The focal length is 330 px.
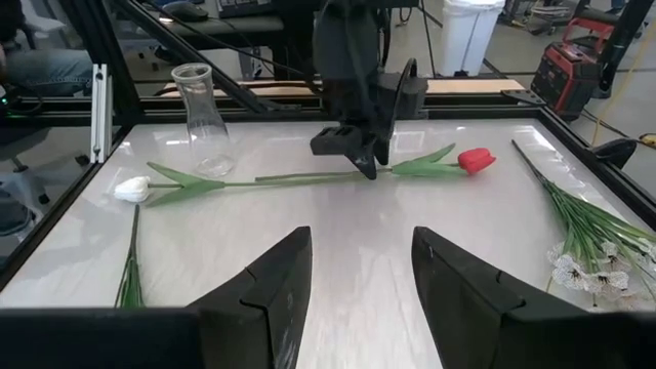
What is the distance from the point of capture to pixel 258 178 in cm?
46.1

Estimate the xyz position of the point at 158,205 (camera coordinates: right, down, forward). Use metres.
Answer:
(-0.222, 0.024, 0.419)

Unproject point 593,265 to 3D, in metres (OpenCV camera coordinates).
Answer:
(0.265, 0.080, 0.330)

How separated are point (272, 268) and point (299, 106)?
0.54 meters

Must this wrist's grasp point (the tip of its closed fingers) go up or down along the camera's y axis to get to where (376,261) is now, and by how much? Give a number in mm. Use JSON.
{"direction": "down", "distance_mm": 63}

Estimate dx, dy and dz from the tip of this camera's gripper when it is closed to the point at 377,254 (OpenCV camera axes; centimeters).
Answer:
(4.0, 5.6, 25.5)

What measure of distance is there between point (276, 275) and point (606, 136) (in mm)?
2752

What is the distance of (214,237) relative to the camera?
0.38 metres

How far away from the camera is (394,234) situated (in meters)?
0.39

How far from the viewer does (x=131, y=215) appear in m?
0.41

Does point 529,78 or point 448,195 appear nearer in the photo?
point 448,195

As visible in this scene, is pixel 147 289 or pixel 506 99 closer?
pixel 147 289

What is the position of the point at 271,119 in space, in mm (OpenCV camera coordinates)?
(-107, -118, 580)

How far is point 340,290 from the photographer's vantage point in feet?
1.08

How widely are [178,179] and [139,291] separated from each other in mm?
153

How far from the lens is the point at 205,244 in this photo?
372mm

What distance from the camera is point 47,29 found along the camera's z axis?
119.7 centimetres

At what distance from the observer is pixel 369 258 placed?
35.9cm

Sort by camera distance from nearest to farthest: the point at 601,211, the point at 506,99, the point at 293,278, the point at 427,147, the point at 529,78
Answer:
the point at 293,278 → the point at 601,211 → the point at 427,147 → the point at 506,99 → the point at 529,78

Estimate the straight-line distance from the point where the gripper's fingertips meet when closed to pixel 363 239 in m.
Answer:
0.28

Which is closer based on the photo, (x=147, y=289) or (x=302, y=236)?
(x=302, y=236)

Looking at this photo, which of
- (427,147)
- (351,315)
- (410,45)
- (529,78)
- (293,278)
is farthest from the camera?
(410,45)

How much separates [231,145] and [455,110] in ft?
1.30

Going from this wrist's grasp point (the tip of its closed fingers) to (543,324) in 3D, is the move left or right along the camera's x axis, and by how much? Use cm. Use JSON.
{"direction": "right", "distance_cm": 2.1}

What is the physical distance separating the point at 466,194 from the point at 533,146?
0.608 feet

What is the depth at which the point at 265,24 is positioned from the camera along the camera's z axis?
2.784 ft

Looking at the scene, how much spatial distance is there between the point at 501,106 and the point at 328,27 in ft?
1.43
